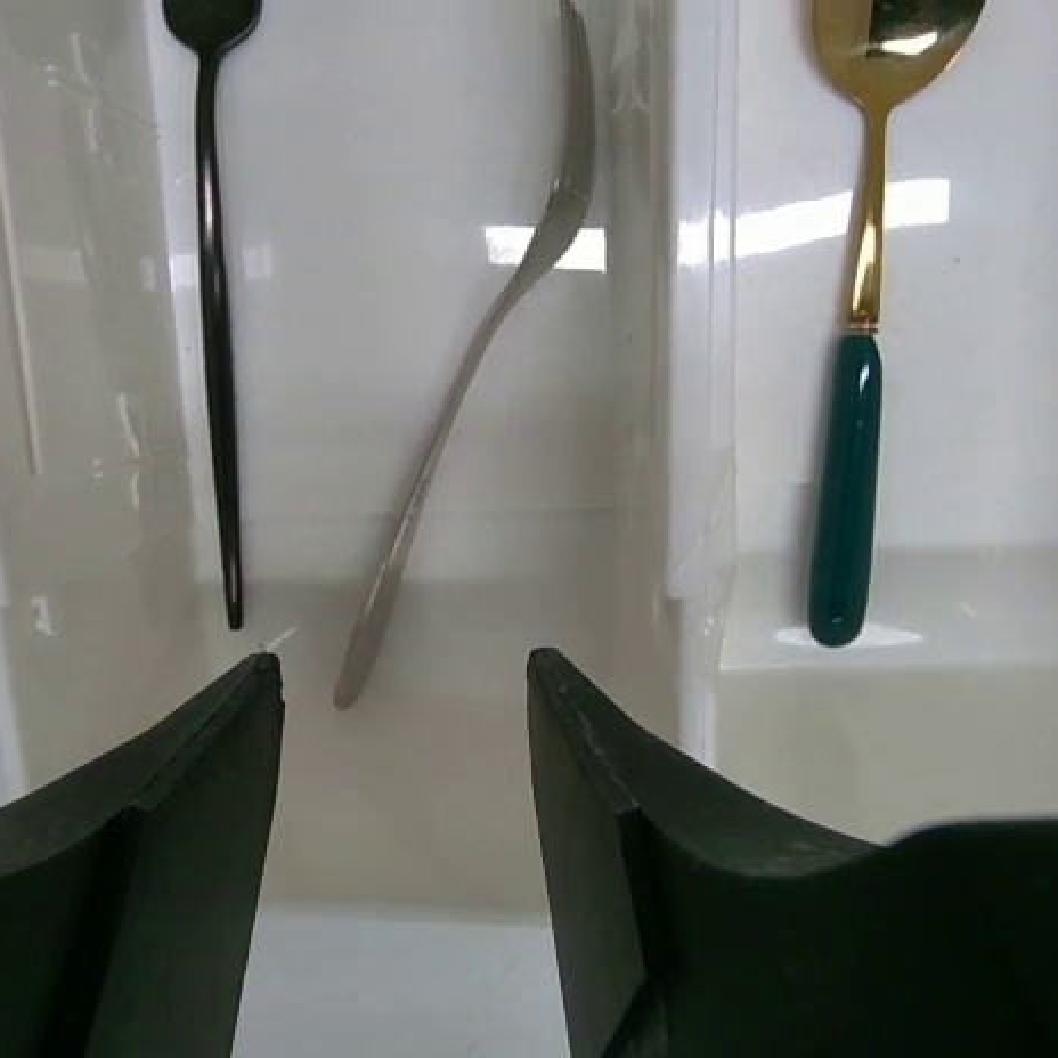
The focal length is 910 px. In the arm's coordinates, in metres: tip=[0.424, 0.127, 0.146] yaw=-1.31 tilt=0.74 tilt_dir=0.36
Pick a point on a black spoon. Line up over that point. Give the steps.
Black spoon: at (206, 33)
Spot straight below the gripper: (456, 566)
Gap right in the image ≈ -0.062 m
Gap up in the image ≈ 0.142 m
Image right, in the arm's axes = (cos(yaw), sin(yaw)) = (cos(-1.31), sin(-1.31)) = (0.258, -0.966)
Image up, in the arm's axes = (-sin(yaw), cos(yaw)) = (0.966, 0.258)
Move = gap right · image right + gap up · image up = -0.062 · (0.258, -0.966) + 0.142 · (0.966, 0.258) = (0.121, 0.097) m
New position = tip + move = (0.424, 0.127) + (0.121, 0.097) = (0.545, 0.224) m
Distance to move = √(0.121² + 0.097²) = 0.155 m
Already lined up (within 0.02 m)? 0.155 ≥ 0.02, so no
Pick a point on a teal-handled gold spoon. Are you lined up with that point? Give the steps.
Teal-handled gold spoon: at (879, 46)
Spot straight below the gripper: (456, 566)
Gap right in the image ≈ 0.102 m
Gap up in the image ≈ 0.125 m
Image right, in the arm's axes = (cos(yaw), sin(yaw)) = (cos(-1.31), sin(-1.31)) = (0.258, -0.966)
Image up, in the arm's axes = (-sin(yaw), cos(yaw)) = (0.966, 0.258)
Move = gap right · image right + gap up · image up = 0.102 · (0.258, -0.966) + 0.125 · (0.966, 0.258) = (0.147, -0.066) m
New position = tip + move = (0.424, 0.127) + (0.147, -0.066) = (0.571, 0.061) m
Distance to move = √(0.147² + (-0.066)²) = 0.161 m
Lined up (within 0.02 m)? 0.161 ≥ 0.02, so no
